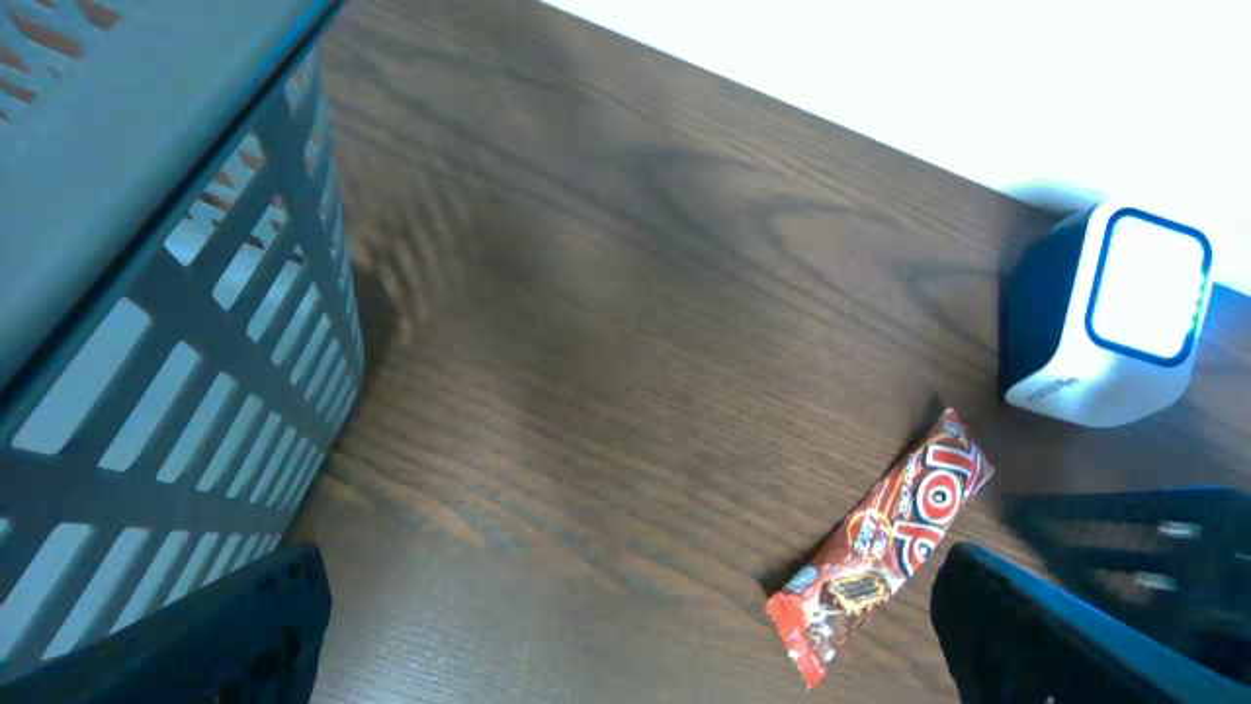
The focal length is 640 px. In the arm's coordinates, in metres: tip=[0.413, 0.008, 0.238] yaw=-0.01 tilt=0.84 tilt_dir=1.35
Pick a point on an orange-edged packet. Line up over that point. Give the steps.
Orange-edged packet: pixel (880, 546)
Where the gripper would land: (514, 587)
Error right in the picture ≈ 0.195 m
Error up in the picture ≈ 0.023 m
Picture right, in the arm's axes = (cos(yaw), sin(yaw)) = (cos(-0.01), sin(-0.01)) = (1.000, -0.010)
Picture up, in the arm's axes = (-sin(yaw), cos(yaw)) = (0.010, 1.000)
Move = error right × picture right + error up × picture up = 0.195 × (1.000, -0.010) + 0.023 × (0.010, 1.000) = (0.195, 0.021) m
New position = tip + move = (0.413, 0.008) + (0.195, 0.021) = (0.608, 0.029) m
Length of the move = √(0.195² + 0.021²) = 0.196 m
Lined up to begin with (within 0.02 m)? 0.196 ≥ 0.02, so no
